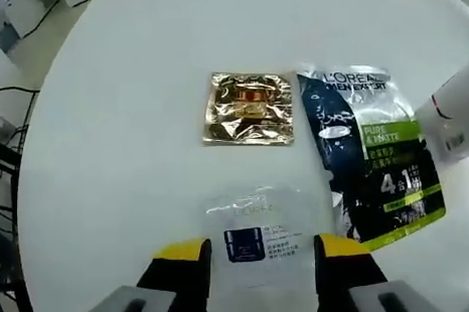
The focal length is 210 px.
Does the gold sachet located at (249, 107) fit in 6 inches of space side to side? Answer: yes
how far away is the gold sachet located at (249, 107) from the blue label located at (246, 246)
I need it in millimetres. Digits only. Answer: 97
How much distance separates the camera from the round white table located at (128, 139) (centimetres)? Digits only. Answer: 14.0
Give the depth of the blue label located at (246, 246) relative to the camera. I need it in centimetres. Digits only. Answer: 12.1
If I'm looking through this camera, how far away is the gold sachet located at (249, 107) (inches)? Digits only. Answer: 6.1
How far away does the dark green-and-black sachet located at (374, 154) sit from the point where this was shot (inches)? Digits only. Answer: 5.7
